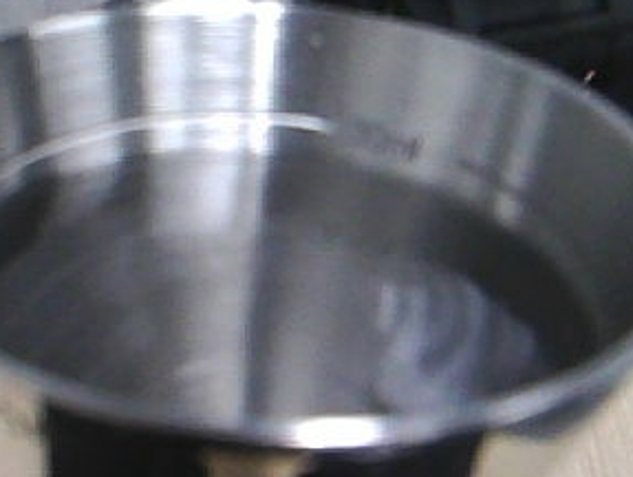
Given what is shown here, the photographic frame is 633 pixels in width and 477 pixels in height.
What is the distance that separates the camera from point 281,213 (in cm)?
8.8

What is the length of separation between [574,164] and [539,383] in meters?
0.017

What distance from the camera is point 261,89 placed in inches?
3.38

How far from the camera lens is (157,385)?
87mm

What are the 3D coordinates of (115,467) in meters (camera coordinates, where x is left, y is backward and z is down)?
(0.009, -0.048, 0.010)

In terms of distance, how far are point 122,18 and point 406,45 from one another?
0.070 feet

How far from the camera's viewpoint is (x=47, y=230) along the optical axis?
0.262 ft

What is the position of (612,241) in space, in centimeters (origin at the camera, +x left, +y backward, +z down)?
(-1.9, -7.3, 0.0)

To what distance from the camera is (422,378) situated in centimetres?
8.9

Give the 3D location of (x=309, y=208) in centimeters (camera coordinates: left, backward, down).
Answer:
(0.1, -8.8, -0.2)

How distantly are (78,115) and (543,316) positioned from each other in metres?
0.037

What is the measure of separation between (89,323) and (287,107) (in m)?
0.023

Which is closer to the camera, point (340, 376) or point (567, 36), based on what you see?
point (340, 376)

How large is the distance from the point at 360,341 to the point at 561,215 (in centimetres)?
2.1

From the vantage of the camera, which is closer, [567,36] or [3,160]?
[3,160]

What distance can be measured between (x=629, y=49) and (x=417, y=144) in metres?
0.187

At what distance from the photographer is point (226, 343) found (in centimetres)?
8.9

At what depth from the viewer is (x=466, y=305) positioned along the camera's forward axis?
0.279ft

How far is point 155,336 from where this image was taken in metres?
0.086

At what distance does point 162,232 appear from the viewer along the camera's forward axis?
0.086 metres
